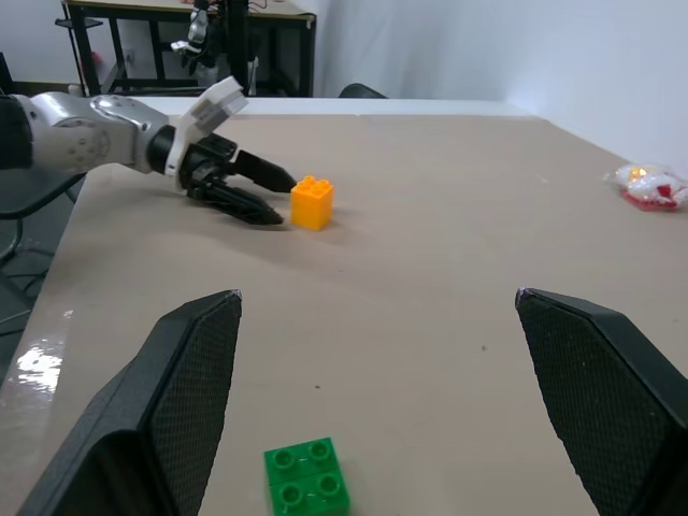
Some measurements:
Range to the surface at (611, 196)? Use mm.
~553 millimeters.
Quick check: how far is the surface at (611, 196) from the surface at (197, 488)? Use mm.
~626 millimeters.
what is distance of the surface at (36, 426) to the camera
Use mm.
~221 millimeters.
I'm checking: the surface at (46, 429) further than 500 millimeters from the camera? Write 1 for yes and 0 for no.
0
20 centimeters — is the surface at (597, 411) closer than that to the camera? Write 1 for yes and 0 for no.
1
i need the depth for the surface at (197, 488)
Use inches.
~2.8 inches.
